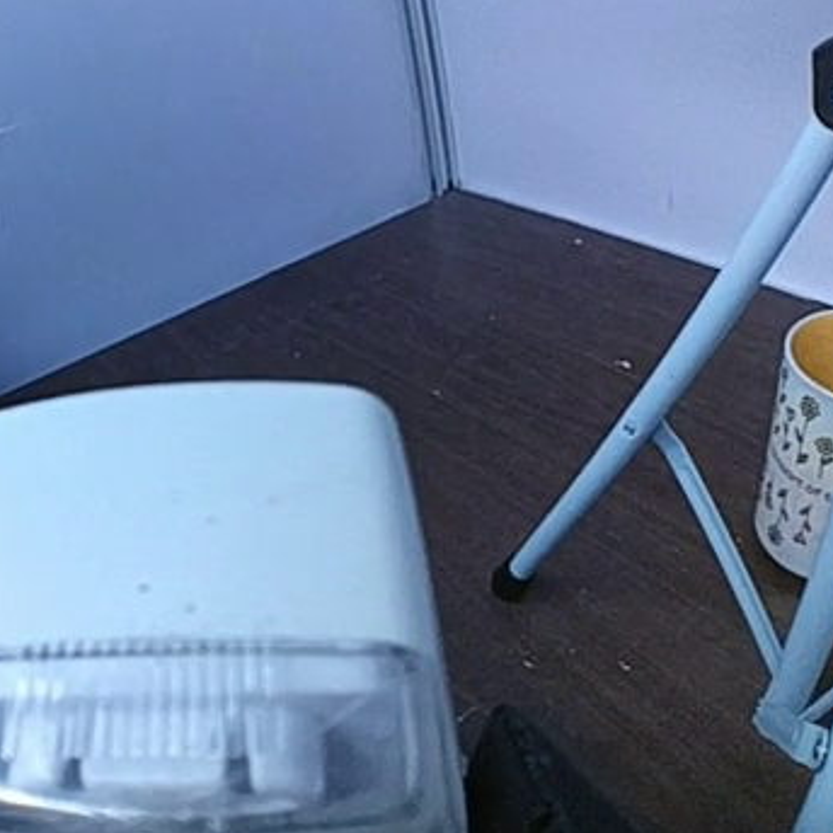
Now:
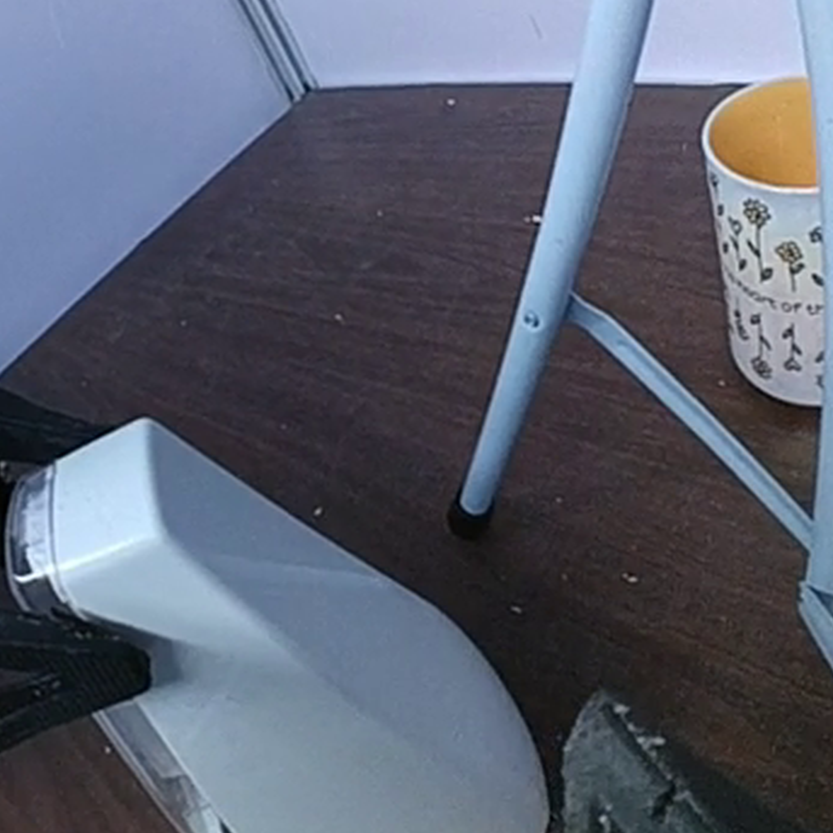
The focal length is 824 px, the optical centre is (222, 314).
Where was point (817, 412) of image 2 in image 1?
[803, 583]
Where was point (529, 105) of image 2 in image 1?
[644, 266]
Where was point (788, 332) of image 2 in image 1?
[804, 511]
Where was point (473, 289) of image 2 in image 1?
[557, 405]
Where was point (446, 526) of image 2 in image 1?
[488, 585]
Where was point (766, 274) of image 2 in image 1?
[802, 459]
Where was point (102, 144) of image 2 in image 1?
[262, 174]
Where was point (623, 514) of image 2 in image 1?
[632, 616]
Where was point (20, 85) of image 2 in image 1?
[210, 99]
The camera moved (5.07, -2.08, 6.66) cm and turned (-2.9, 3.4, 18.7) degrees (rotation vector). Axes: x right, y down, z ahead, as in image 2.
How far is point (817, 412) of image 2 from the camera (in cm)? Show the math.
Match in image 1: (803, 583)
Lens distortion: too large to triangulate
Depth by eye ~ 29.1 cm
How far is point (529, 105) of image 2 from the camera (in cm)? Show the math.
Match in image 1: (644, 266)
Lens distortion: too large to triangulate
Depth by eye ~ 60.3 cm
